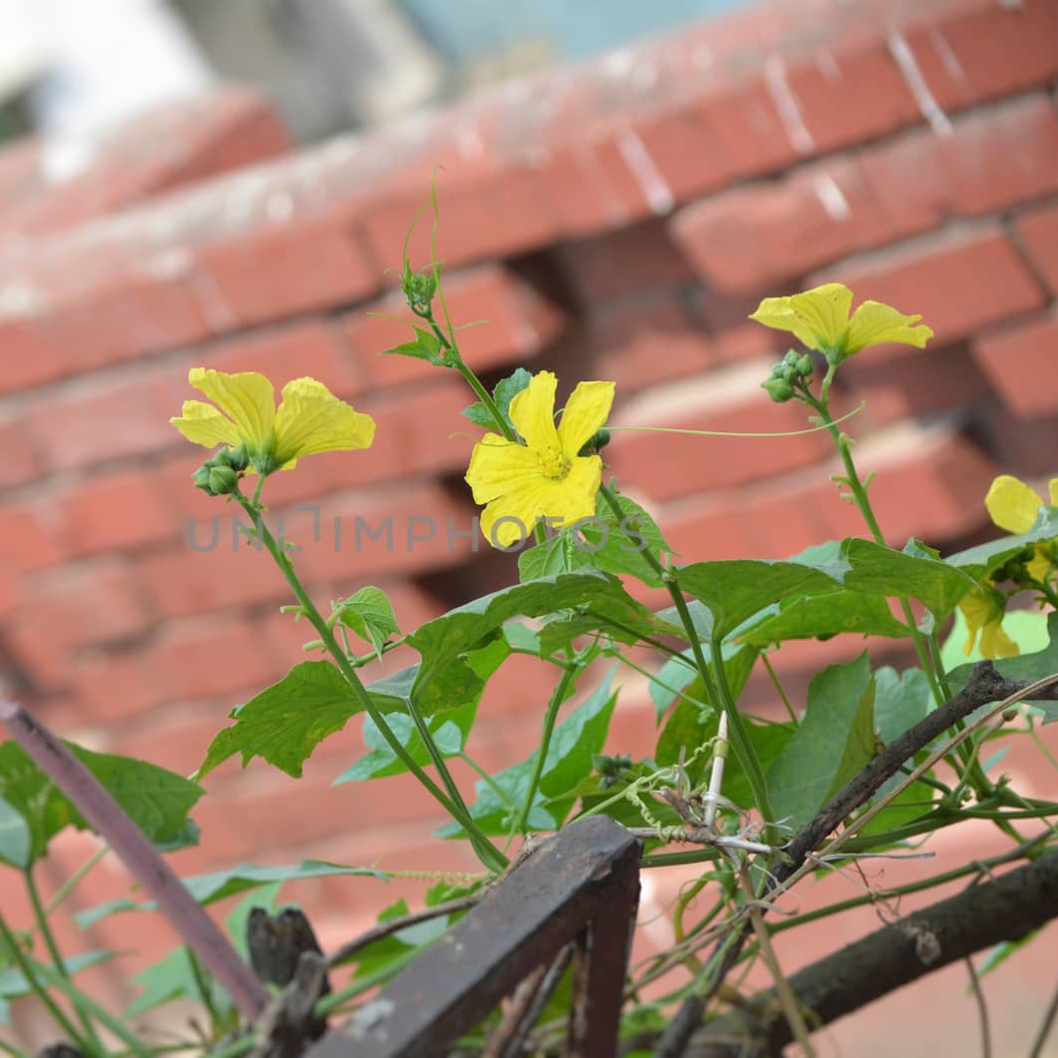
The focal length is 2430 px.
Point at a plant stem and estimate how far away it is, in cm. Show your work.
Pixel: (368, 702)
Endpoints: (238, 497), (499, 868)
Size in the image = sqrt((499 - 238)**2 + (868 - 497)**2) = 454 px
Actual size ~ 12.9 cm
Distance from the camera = focal length * actual size / size in the image = 2430 * 12.9 / 454 = 69.0 cm
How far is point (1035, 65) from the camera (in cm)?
122.0
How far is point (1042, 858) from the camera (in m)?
0.78
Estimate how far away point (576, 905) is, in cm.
64.8
